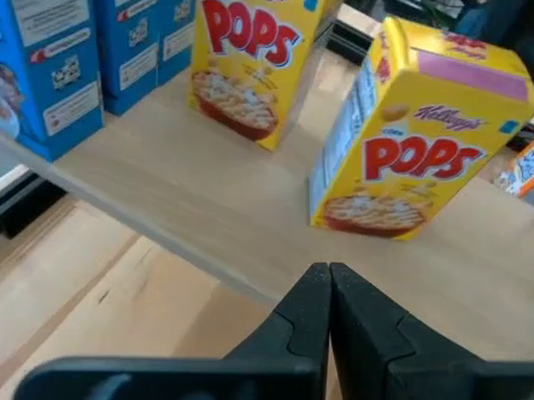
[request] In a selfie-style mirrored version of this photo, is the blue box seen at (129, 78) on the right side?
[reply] yes
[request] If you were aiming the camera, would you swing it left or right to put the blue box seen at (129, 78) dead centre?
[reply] left
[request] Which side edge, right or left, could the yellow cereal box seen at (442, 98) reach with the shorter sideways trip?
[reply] right
